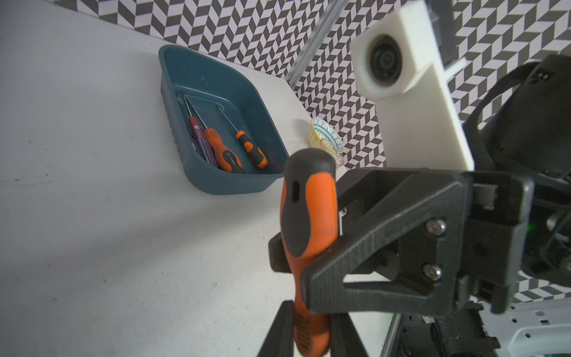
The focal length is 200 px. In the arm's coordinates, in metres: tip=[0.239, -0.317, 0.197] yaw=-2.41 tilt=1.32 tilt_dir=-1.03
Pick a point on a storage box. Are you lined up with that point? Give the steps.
Storage box: at (235, 185)
Going straight down, the gripper lands at: (298, 300)
Offset right in the image ≈ -0.010 m
Offset up in the image ≈ 0.179 m
Image right, in the arm's axes = (cos(yaw), sin(yaw)) = (cos(-2.41), sin(-2.41)) = (-0.744, -0.668)
Image up, in the arm's axes = (-sin(yaw), cos(yaw)) = (0.668, -0.744)
Move = offset right · image right + offset up · image up = -0.010 · (-0.744, -0.668) + 0.179 · (0.668, -0.744) = (0.127, -0.126) m
Target = tip + move = (0.239, -0.317) + (0.127, -0.126) = (0.366, -0.443) m
Distance to move = √(0.127² + (-0.126)²) = 0.179 m
Lined up (within 0.02 m)? 0.179 ≥ 0.02, so no
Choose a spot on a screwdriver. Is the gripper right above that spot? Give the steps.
Screwdriver: at (309, 216)
Going straight down, the gripper lands at: (298, 300)
Offset right in the image ≈ -0.016 m (as if seen from straight overhead; perspective puts the point's pixel right of the landing spot)
Offset up in the image ≈ 0.023 m
Image right, in the arm's axes = (cos(yaw), sin(yaw)) = (cos(-2.41), sin(-2.41)) = (-0.744, -0.668)
Image up, in the arm's axes = (-sin(yaw), cos(yaw)) = (0.668, -0.744)
Move = offset right · image right + offset up · image up = -0.016 · (-0.744, -0.668) + 0.023 · (0.668, -0.744) = (0.027, -0.006) m
Target = tip + move = (0.239, -0.317) + (0.027, -0.006) = (0.266, -0.323) m
Distance to move = √(0.027² + (-0.006)²) = 0.028 m
Lined up (within 0.02 m)? 0.028 ≥ 0.02, so no
